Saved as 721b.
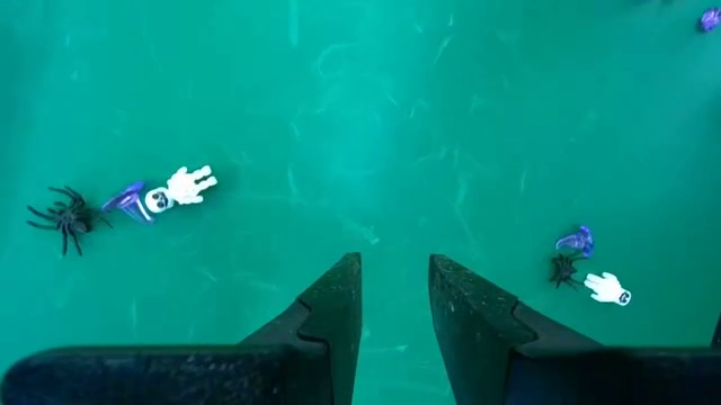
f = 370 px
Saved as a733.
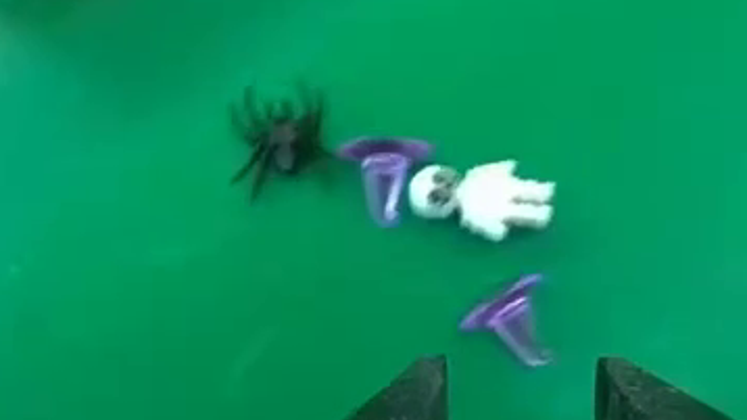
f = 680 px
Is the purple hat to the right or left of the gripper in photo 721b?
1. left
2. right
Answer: 2
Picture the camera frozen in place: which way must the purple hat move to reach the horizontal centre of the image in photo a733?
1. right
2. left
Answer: 2
